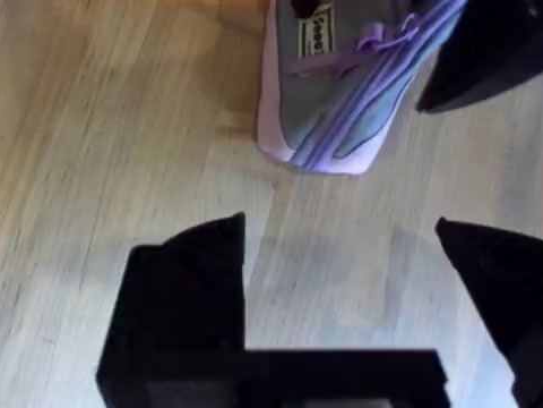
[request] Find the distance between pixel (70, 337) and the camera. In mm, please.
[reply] Roughly 224mm
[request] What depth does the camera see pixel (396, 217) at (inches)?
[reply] Roughly 10.3in
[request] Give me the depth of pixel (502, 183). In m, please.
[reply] Roughly 0.274m
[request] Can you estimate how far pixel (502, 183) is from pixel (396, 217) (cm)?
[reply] Roughly 7.5cm
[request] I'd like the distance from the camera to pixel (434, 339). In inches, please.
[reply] Roughly 9.9in
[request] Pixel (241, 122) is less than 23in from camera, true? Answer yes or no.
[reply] Yes
